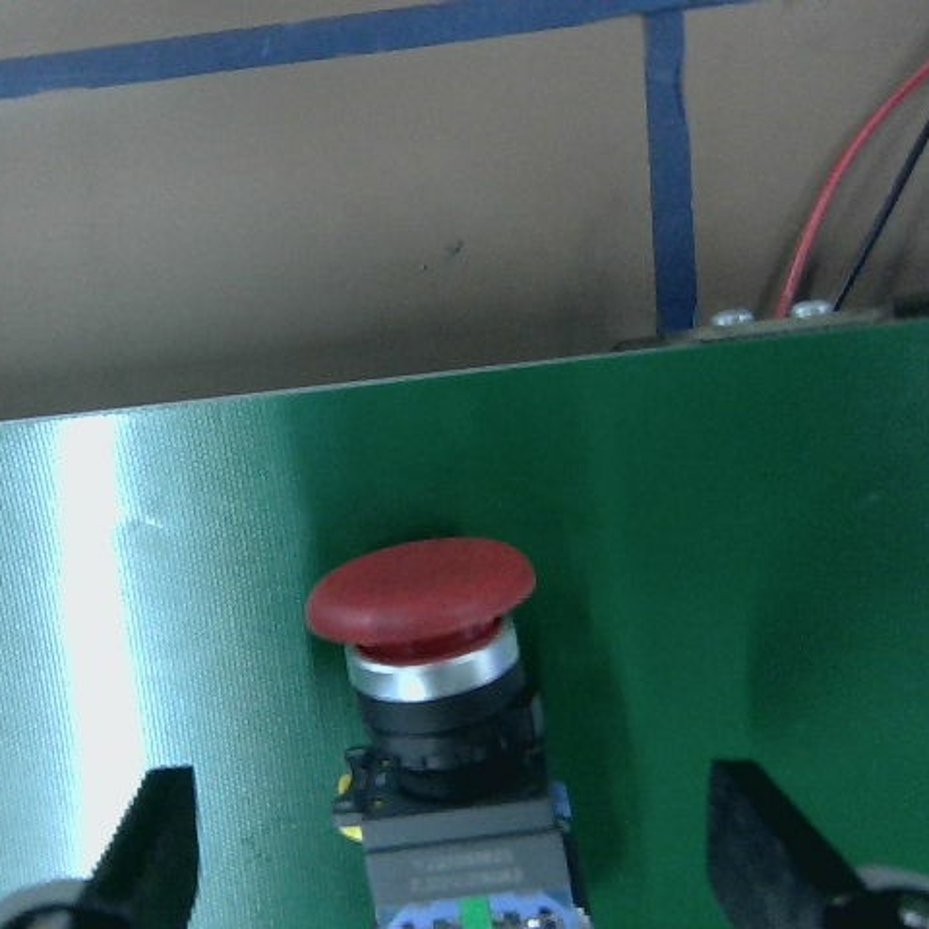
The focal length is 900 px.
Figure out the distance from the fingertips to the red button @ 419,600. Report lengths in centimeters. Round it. Approximately 3 cm.
